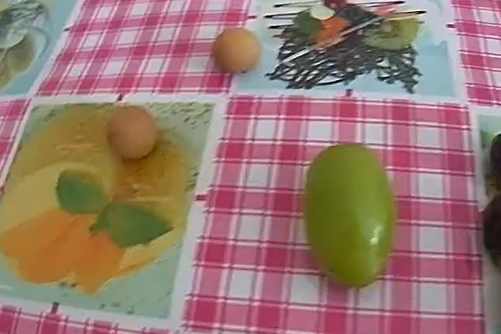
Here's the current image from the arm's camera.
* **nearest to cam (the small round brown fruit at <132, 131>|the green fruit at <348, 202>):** the green fruit
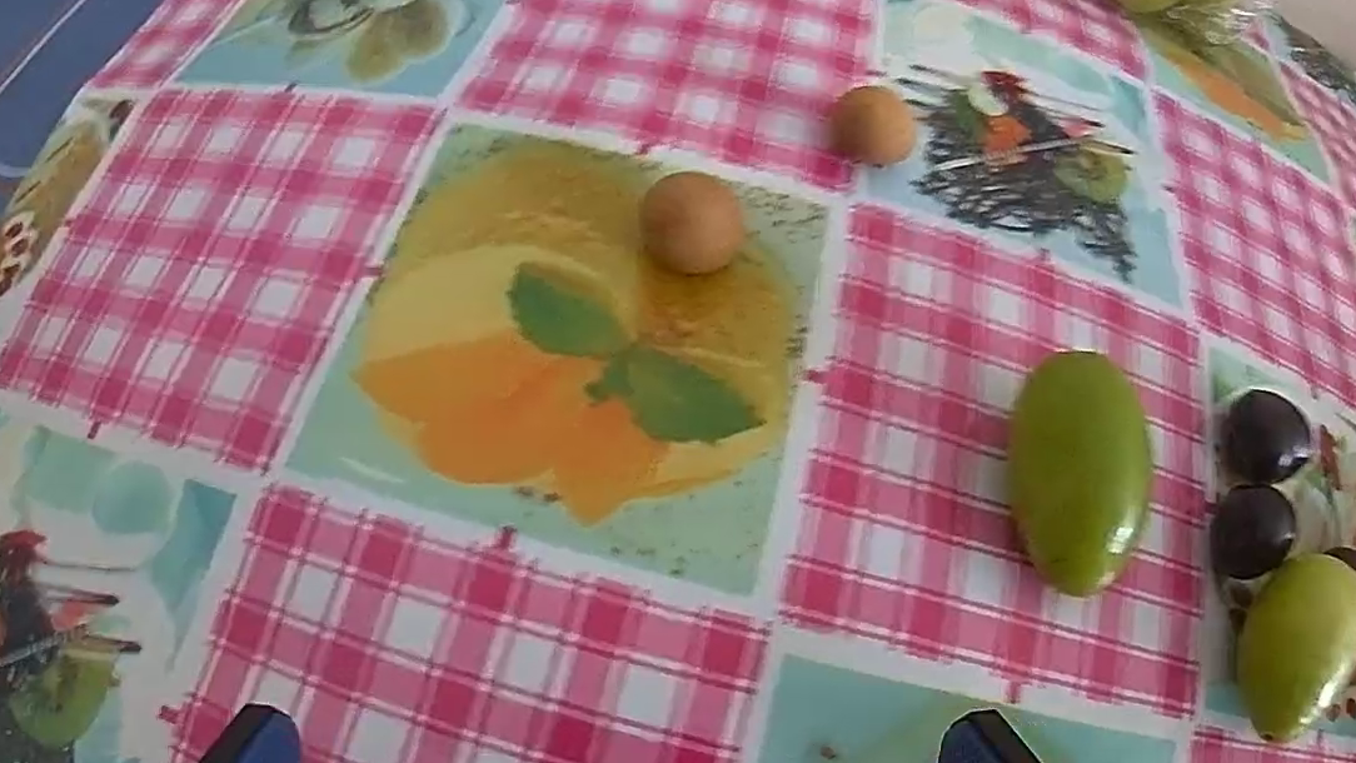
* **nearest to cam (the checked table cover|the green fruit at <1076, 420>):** the green fruit
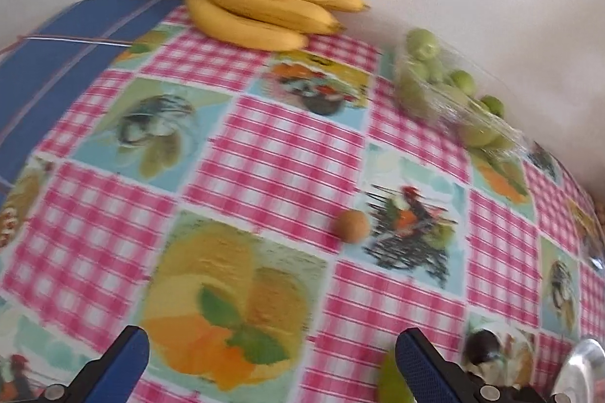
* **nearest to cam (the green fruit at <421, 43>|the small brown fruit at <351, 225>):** the small brown fruit
